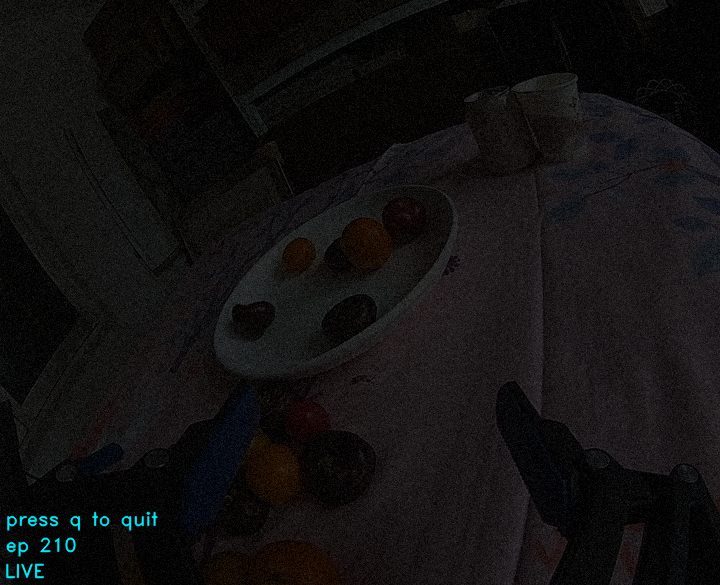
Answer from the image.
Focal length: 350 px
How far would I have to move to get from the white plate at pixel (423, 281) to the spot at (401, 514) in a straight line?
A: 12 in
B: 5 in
B
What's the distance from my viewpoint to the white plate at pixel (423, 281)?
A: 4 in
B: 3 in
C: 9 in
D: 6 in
C
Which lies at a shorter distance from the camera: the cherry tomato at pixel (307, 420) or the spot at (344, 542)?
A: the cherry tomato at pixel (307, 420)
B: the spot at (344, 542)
B
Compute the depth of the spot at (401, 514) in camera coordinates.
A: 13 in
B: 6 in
B
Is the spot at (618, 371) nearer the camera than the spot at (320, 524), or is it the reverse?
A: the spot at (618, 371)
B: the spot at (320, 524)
A
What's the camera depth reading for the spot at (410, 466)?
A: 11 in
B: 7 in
B
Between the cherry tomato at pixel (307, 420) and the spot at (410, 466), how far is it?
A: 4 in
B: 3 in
B
